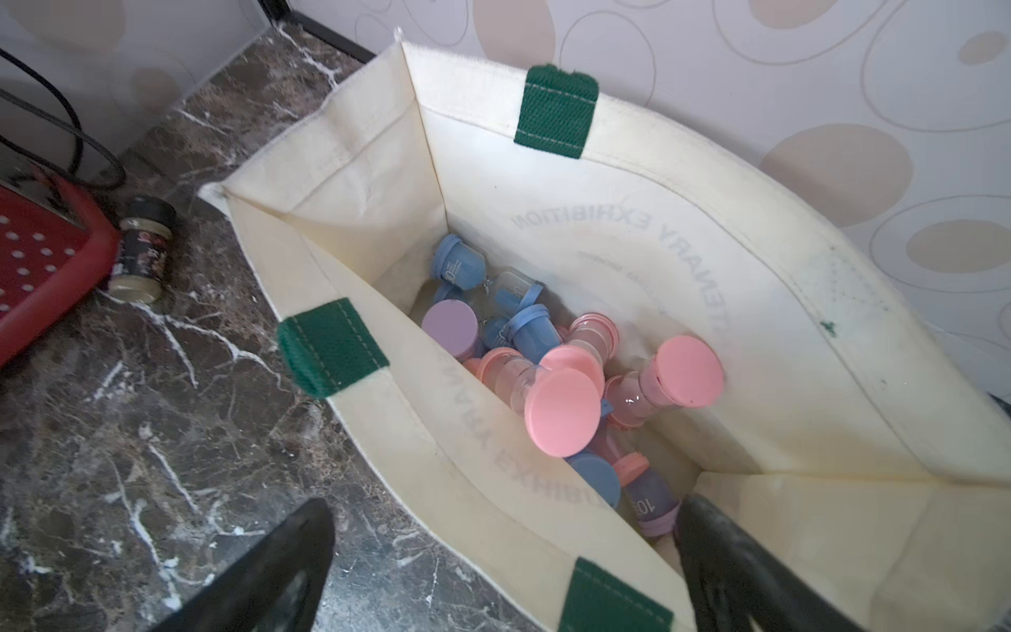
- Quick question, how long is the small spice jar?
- approx. 111 millimetres
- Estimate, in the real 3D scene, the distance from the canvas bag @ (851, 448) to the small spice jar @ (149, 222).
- approx. 610 millimetres
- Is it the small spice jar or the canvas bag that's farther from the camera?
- the small spice jar
